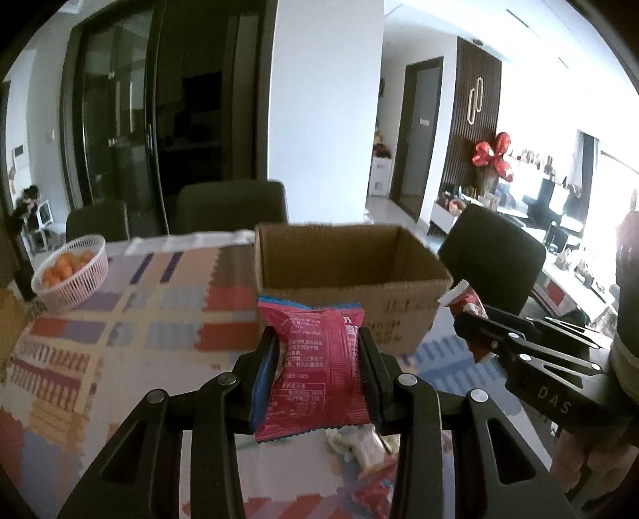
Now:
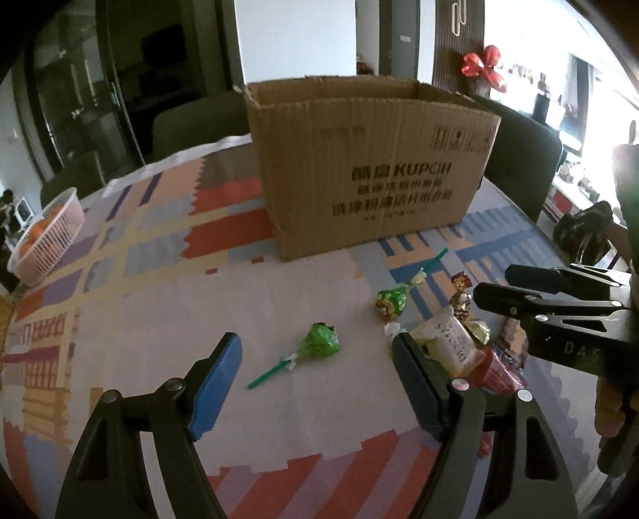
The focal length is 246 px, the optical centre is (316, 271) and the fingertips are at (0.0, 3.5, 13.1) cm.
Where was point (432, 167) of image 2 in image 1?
[383, 324]
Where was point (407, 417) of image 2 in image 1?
[329, 488]
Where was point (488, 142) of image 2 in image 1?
[437, 301]
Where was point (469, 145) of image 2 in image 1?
[418, 307]
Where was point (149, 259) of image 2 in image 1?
[167, 340]
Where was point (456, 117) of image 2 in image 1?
[405, 292]
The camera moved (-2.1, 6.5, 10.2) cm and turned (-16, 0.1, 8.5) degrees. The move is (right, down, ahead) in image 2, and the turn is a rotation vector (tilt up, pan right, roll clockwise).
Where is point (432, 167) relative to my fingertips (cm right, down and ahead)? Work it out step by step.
Match in image 1: (383, 324)
Lens distortion: too large to triangulate
Estimated depth ≈ 19.0 cm
Right of the camera ≈ 10.5 cm
Down from the camera ≈ -9.4 cm
From the fingertips = (right, down, depth) − fingertips = (10.5, -9.4, 19.0) − (0.0, 3.5, 13.1) = (10.5, -12.9, 5.9) cm
Would the fingertips close on that exact spot? no
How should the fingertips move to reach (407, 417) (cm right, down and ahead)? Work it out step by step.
Match in image 1: (329, 488)
Lens distortion: large, but it mostly cancels out here
Without the rotation = (329, 488) rotated by (16, -0.1, -8.5) degrees = (348, 385)
Parallax in x = 348 − 407 = -59 px
Pixels from centre = 348 − 316 = 32 px
Depth = (focal length × move right − pixels from centre × move ahead) ÷ parallax = (246 × (-2.1) − 32 × 10.2) ÷ (-59) = (-516.6 − 326.4) ÷ (-59) = -843 ÷ (-59) = 14.3 cm
Right of the camera ≈ 6.4 cm
Down from the camera ≈ 10.3 cm
From the fingertips = (right, down, depth) − fingertips = (6.4, 10.3, 14.3) − (0.0, 3.5, 13.1) = (6.4, 6.8, 1.2) cm
Would the fingertips close on that exact spot? no
